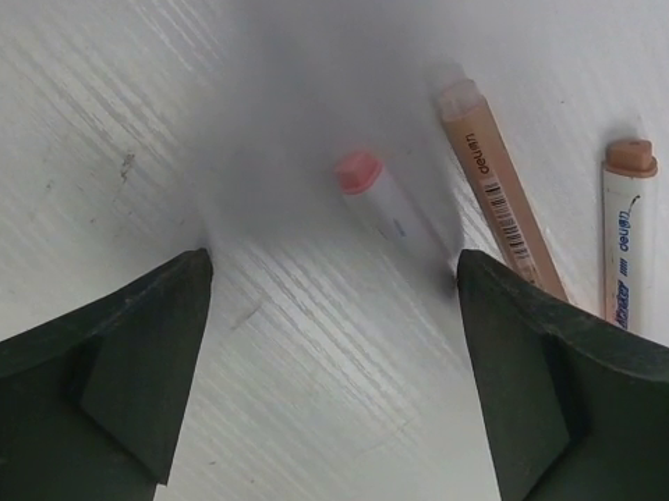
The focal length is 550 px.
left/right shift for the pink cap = 0.007 m right.
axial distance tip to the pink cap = 0.013 m.
